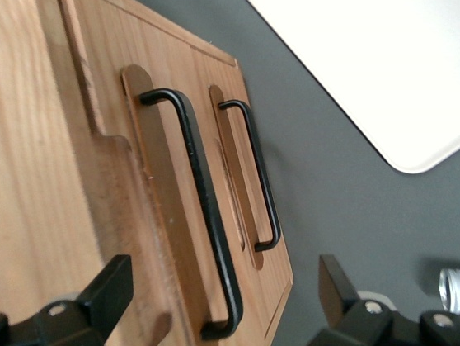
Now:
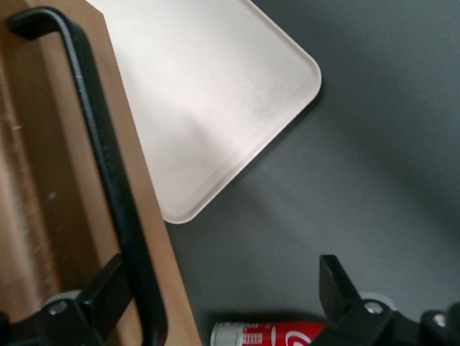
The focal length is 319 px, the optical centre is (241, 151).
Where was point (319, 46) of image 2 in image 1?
out of view
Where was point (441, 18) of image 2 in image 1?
out of view
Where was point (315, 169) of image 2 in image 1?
out of view
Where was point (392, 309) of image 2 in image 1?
on the gripper
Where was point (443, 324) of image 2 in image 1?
on the gripper
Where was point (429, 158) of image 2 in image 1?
out of view
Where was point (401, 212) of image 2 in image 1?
out of view
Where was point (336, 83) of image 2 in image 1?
out of view
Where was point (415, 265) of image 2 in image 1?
out of view
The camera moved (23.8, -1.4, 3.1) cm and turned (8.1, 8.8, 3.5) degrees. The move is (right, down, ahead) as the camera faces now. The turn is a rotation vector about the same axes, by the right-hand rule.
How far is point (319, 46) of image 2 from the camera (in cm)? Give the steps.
In image 1: out of view, so can't triangulate
Estimated depth ≈ 38.8 cm
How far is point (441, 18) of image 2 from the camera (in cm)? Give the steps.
In image 1: out of view, so can't triangulate
Estimated depth ≈ 36.5 cm
